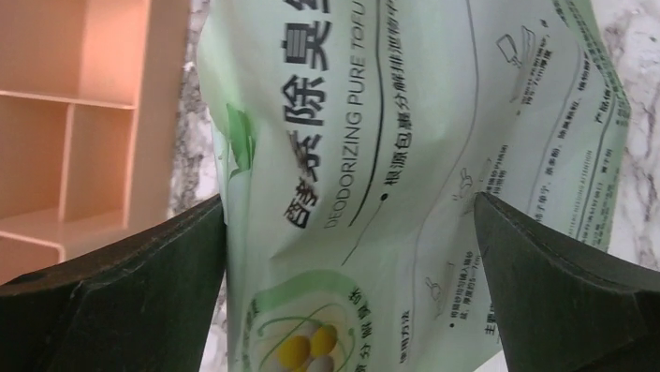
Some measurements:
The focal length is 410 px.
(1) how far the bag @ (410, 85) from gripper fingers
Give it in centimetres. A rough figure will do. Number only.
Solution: 6
